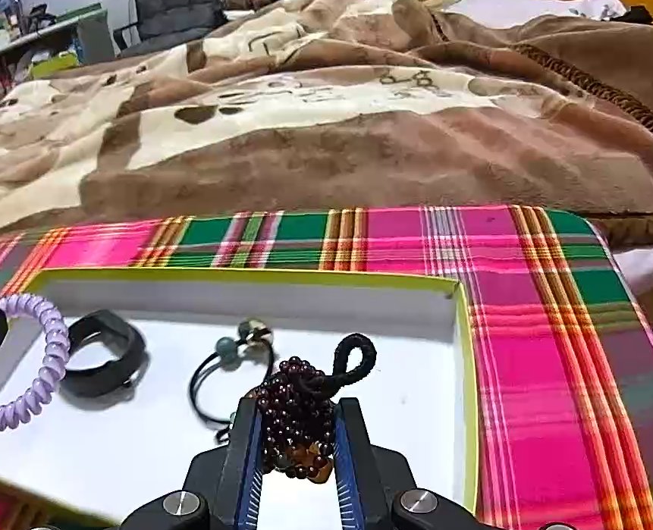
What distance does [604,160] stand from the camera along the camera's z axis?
523 mm

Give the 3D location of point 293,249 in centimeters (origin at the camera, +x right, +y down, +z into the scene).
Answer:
(-2.3, -1.1, 33.0)

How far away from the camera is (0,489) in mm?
175

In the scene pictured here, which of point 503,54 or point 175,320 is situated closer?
point 175,320

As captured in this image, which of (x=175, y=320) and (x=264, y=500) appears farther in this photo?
(x=175, y=320)

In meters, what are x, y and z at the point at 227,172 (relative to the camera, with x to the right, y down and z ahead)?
(-0.124, -0.119, 0.577)

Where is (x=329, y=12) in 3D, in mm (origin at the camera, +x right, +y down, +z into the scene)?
(19, -709, 1174)

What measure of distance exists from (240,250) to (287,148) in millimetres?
313

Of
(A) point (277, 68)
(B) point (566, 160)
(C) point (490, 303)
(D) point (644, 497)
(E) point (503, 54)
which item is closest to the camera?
(D) point (644, 497)

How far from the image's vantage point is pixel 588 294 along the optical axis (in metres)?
0.267

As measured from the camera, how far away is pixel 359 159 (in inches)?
23.07

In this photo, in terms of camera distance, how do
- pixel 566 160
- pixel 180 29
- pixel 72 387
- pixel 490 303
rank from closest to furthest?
pixel 72 387 → pixel 490 303 → pixel 566 160 → pixel 180 29

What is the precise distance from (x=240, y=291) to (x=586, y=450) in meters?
0.205

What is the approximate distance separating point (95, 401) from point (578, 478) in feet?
0.828

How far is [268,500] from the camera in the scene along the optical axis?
0.182m

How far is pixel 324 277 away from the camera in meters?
0.254

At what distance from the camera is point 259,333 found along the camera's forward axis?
0.245m

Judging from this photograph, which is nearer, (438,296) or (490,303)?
(438,296)

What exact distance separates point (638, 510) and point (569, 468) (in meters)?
0.042

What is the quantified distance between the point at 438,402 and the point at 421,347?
37 millimetres

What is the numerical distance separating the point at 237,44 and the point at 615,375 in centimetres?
119.6

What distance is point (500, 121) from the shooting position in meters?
0.639

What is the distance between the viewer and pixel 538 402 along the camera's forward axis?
21.0 centimetres
